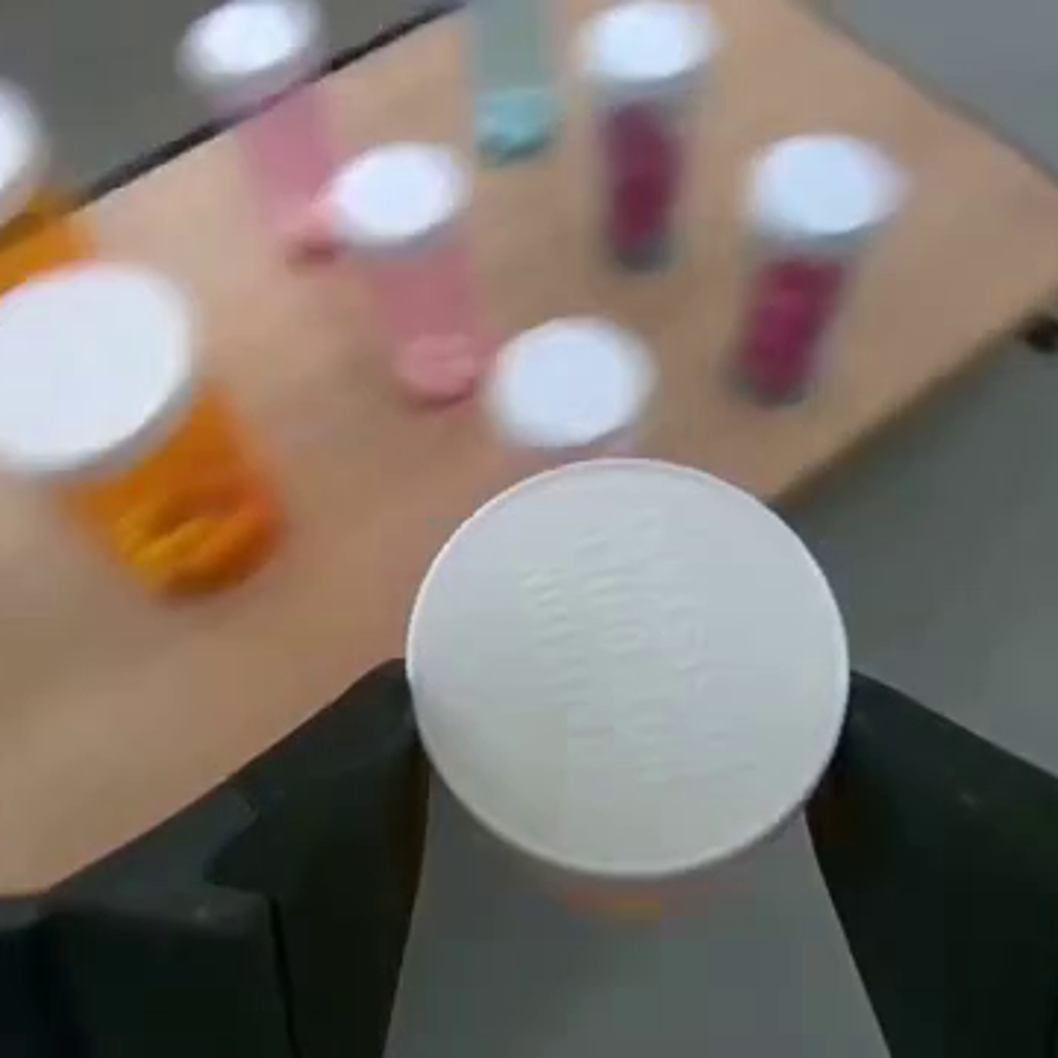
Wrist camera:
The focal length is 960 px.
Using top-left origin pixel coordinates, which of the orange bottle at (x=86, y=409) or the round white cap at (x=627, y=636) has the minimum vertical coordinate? the orange bottle
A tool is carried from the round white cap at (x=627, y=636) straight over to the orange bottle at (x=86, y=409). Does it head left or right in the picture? left
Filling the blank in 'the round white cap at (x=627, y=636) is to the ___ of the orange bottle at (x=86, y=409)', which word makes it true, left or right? right
